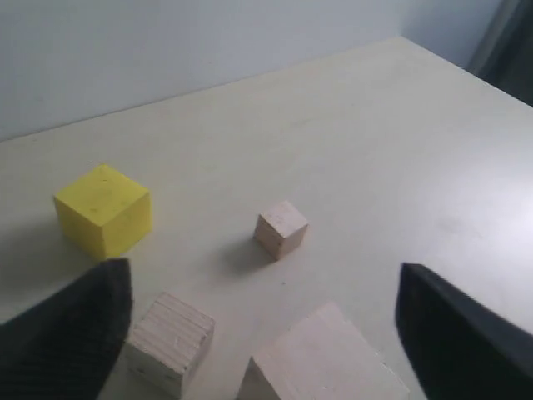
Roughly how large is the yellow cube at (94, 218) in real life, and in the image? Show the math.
Real size ≈ 8.8 cm
Edges: (68, 237), (142, 187)
Apparent size = sqrt((142 - 68)^2 + (237 - 187)^2) = 89 px
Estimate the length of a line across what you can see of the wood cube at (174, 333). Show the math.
Real size ≈ 6.5 cm
Edges: (147, 380), (190, 306)
Apparent size = sqrt((190 - 147)^2 + (380 - 306)^2) = 86 px
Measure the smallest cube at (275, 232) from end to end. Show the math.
Real size ≈ 5.3 cm
Edges: (263, 246), (297, 211)
Apparent size = sqrt((297 - 263)^2 + (246 - 211)^2) = 49 px
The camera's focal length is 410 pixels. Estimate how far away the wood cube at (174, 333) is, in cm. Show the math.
Distance from the camera = focal length * real size / apparent size = 410 * 6.5 / 86 = 31.0 cm
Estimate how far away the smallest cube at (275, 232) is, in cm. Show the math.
Distance from the camera = focal length * real size / apparent size = 410 * 5.3 / 49 = 44.3 cm
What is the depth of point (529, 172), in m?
0.643
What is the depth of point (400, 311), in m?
0.119
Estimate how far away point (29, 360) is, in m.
0.071
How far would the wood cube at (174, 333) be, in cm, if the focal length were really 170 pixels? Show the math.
Distance from the camera = focal length * real size / apparent size = 170 * 6.5 / 86 = 12.8 cm
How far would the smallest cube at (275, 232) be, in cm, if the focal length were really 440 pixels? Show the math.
Distance from the camera = focal length * real size / apparent size = 440 * 5.3 / 49 = 47.6 cm
